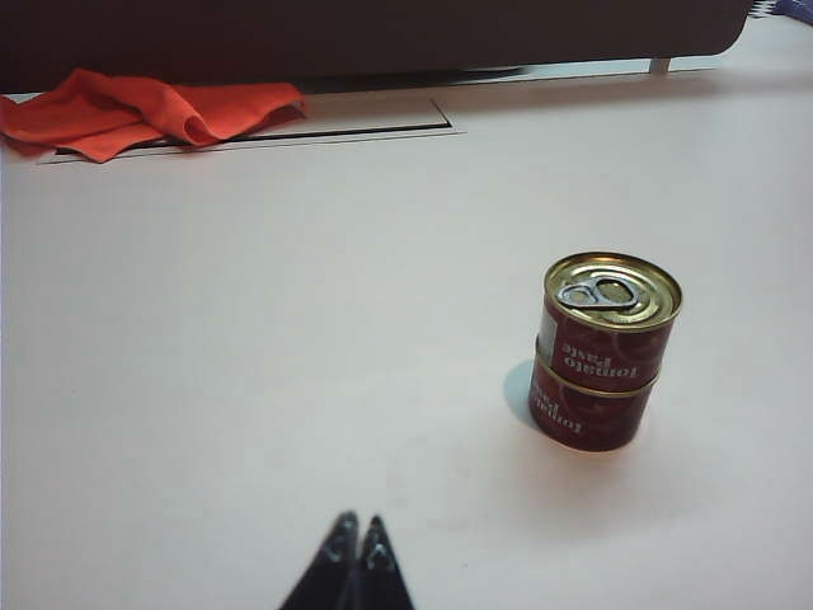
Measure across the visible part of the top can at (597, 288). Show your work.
Physical size ≈ 5.2 cm
Edge pixels: (546, 279), (679, 303)
Size in pixels = √((679 − 546)² + (303 − 279)²) = 135 px
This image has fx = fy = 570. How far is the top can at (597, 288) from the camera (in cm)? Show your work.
Depth = focal length × physical size / size in pixels = 570 × 5.2 / 135 = 22.0 cm
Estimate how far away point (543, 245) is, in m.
0.407
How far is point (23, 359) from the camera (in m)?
0.310
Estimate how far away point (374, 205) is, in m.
0.455
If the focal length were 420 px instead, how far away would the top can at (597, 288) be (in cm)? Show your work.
Depth = focal length × physical size / size in pixels = 420 × 5.2 / 135 = 16.2 cm
